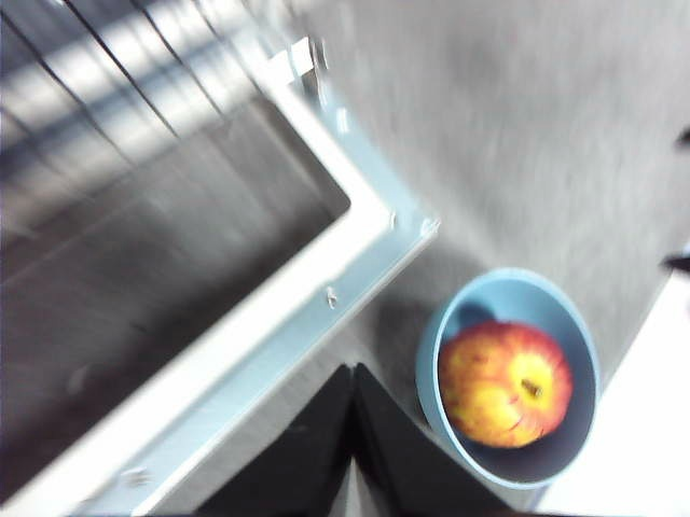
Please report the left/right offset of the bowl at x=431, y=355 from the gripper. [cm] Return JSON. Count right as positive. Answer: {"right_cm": 4.2}
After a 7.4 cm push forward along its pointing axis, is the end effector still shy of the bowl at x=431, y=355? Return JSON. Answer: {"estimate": true}
